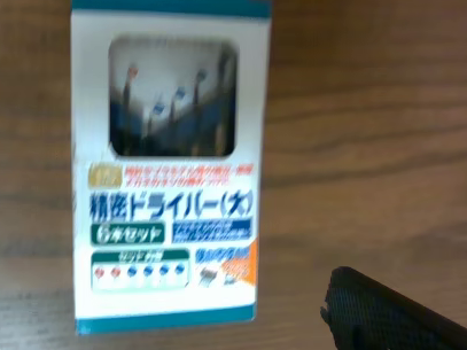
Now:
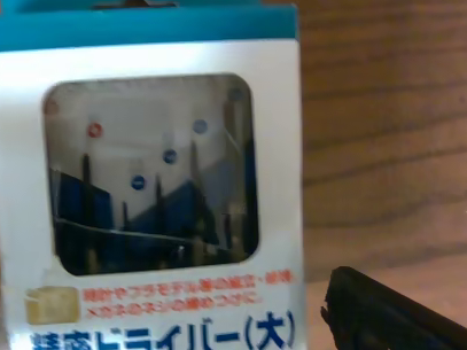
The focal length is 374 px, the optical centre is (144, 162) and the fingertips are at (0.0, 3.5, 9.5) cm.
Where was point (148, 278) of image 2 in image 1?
[165, 162]
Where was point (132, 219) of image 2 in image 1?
[154, 129]
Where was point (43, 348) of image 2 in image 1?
[97, 203]
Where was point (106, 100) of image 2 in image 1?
[142, 52]
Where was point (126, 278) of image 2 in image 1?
[152, 160]
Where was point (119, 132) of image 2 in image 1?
[149, 74]
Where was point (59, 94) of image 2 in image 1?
[115, 44]
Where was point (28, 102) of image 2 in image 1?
[99, 46]
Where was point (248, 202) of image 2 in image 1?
[229, 123]
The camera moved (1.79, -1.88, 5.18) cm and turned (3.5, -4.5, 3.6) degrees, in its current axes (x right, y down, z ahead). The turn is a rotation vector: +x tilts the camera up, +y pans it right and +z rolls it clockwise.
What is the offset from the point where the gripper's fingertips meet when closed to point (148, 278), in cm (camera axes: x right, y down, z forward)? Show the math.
Match in image 1: (165, 162)
Lens distortion: small
Corrected for the turn = (165, 162) rotated by (-3.5, 4.5, -3.6) degrees = (195, 183)
Disparity in y = 183 − 278 = -95 px
Pixels from centre = 183 − 162 = 21 px
Depth = (focal length × move down − pixels from centre × move ahead) / disparity = (374 × (-1.88) − 21 × 5.18) / (-95) = (-703.12 − 108.78) / (-95) = -811.9 / (-95) = 8.5 cm
Right of the camera = (x − centre x) × depth / focal length = (148 − 144) × 8.5 / 374 = 0.1 cm
Down from the camera = (y − centre y) × depth / focal length = (278 − 162) × 8.5 / 374 = 2.6 cm
Offset = (right, down, depth) − fingertips = (0.1, 2.6, 8.5) − (0.0, 3.5, 9.5) = (0.1, -0.9, -1.0) cm
Between the fingers? maybe
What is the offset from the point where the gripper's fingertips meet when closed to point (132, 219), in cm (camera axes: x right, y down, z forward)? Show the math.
Match in image 1: (154, 129)
Lens distortion: small
Corrected for the turn = (154, 129) rotated by (-3.5, 4.5, -3.6) degrees = (182, 150)
Disparity in y = 150 − 219 = -69 px
Pixels from centre = 150 − 162 = -12 px
Depth = (focal length × move down − pixels from centre × move ahead) / disparity = (374 × (-1.88) − (-12) × 5.18) / (-69) = (-703.12 − (-62.16)) / (-69) = -640.96 / (-69) = 9.3 cm
Right of the camera = (x − centre x) × depth / focal length = (132 − 144) × 9.3 / 374 = -0.3 cm
Down from the camera = (y − centre y) × depth / focal length = (219 − 162) × 9.3 / 374 = 1.4 cm
Offset = (right, down, depth) − fingertips = (-0.3, 1.4, 9.3) − (0.0, 3.5, 9.5) = (-0.3, -2.1, -0.2) cm
Between the fingers? no
